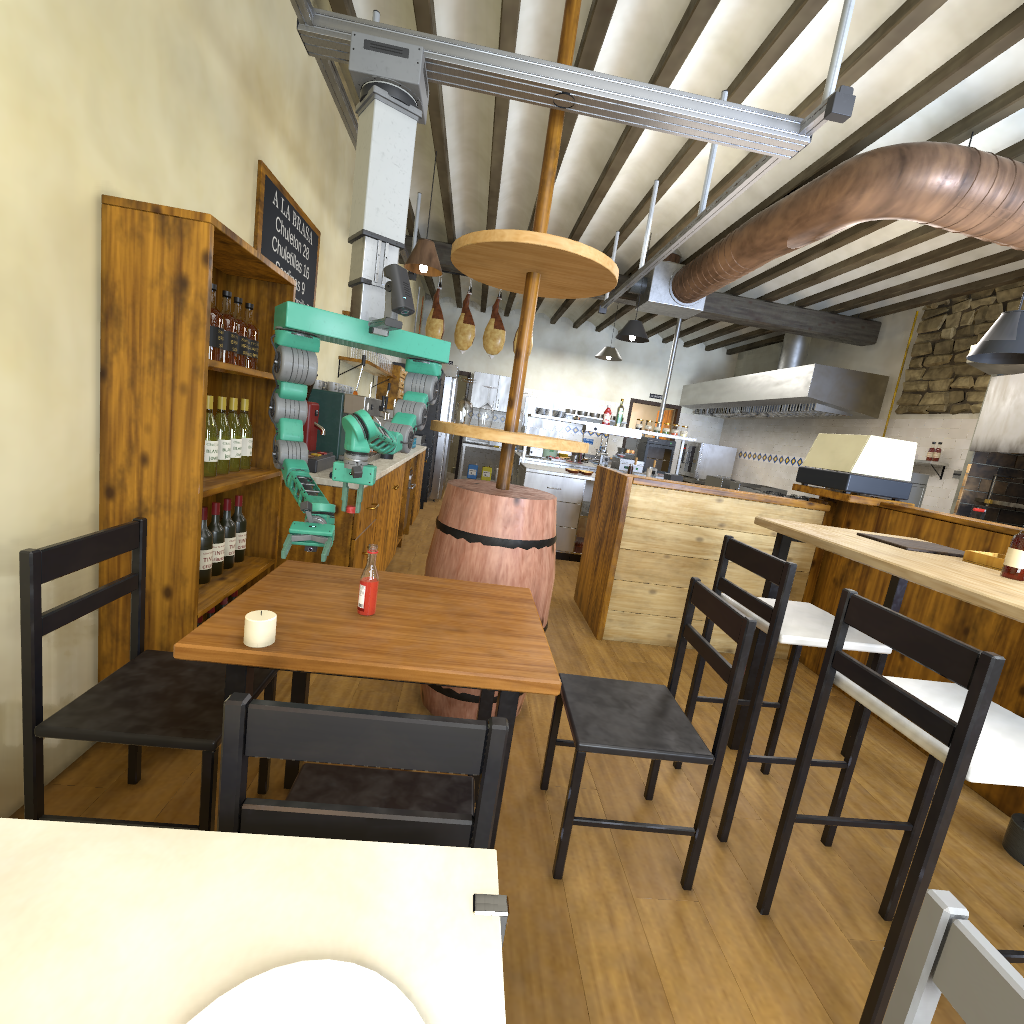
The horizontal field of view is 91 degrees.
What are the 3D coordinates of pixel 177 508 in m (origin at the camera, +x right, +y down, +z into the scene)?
(-1.073, -0.011, 1.601)

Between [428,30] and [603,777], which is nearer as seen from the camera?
[603,777]

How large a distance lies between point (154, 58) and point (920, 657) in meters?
2.69

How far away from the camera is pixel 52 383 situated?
4.427 feet

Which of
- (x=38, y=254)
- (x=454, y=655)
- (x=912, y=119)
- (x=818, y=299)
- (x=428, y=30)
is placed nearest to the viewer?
(x=454, y=655)

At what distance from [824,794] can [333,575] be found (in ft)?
6.93

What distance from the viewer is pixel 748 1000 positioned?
3.972 ft

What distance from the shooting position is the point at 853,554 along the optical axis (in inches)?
62.77

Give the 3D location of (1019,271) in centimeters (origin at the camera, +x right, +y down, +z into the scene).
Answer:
(444.5, -210.6, 437.0)

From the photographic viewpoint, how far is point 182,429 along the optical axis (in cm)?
155.9

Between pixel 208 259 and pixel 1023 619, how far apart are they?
228.6cm

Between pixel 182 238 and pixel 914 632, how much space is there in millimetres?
2163

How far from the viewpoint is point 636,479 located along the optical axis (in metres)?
3.06

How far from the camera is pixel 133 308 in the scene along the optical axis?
1.49 m

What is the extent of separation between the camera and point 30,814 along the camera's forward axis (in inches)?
46.31

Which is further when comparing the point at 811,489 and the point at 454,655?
the point at 811,489

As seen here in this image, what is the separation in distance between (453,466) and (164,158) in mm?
9897

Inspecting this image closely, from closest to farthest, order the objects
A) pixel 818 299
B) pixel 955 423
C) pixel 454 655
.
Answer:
pixel 454 655 → pixel 955 423 → pixel 818 299

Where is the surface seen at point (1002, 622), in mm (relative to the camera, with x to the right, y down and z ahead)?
(2142, 482, 2179)

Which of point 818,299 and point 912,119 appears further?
point 818,299

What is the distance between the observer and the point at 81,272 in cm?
139.6

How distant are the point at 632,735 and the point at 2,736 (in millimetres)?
1722

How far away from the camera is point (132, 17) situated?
145.7cm
